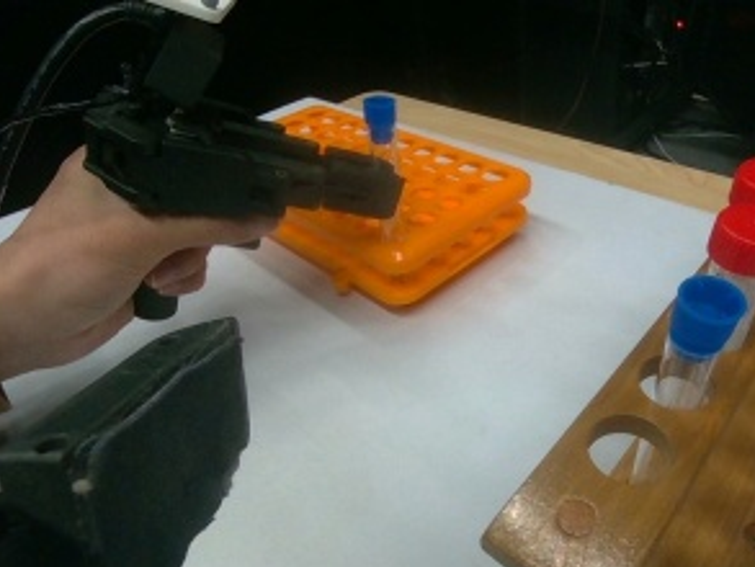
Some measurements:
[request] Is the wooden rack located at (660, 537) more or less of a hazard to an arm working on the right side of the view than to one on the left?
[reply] more
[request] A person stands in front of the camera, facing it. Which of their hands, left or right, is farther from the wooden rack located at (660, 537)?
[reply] right
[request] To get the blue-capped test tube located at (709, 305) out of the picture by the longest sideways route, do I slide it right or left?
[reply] left
